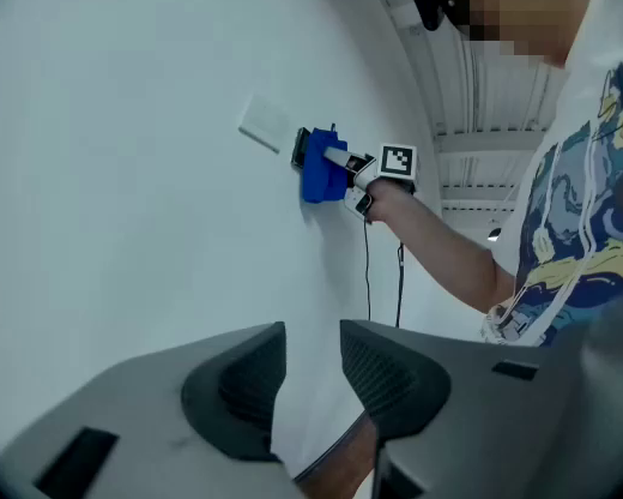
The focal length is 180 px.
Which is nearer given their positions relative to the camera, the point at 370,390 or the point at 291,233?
the point at 370,390

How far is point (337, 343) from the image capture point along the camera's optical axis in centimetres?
53.4

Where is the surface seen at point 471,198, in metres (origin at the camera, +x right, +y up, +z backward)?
(3.039, 0.898, -2.683)

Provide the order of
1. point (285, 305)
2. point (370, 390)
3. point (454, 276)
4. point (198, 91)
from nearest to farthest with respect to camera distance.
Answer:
point (370, 390) → point (198, 91) → point (454, 276) → point (285, 305)

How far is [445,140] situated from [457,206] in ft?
5.83

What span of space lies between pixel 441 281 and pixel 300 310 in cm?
29.8

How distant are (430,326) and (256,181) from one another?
2182 millimetres

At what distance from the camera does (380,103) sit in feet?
2.09

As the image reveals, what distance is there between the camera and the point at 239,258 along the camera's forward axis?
0.939ft

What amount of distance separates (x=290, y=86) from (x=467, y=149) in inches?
106.73

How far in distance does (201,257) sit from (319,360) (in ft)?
1.40

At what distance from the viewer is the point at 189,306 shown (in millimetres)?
235

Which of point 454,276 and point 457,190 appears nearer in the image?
point 454,276

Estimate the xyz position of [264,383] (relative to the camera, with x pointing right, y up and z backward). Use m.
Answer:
(-0.023, -0.066, -0.078)

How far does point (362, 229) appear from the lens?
0.57 meters

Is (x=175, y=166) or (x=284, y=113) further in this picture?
(x=284, y=113)

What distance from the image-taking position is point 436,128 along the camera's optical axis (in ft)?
5.77

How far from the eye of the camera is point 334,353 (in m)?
0.54

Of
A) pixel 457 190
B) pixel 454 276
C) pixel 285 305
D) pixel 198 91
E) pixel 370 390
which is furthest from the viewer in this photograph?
pixel 457 190

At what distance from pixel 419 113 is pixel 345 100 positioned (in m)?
1.40

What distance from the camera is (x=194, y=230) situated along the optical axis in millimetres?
230

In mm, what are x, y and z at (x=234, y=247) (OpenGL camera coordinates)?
(-124, 2, -278)

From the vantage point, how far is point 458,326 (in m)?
1.56
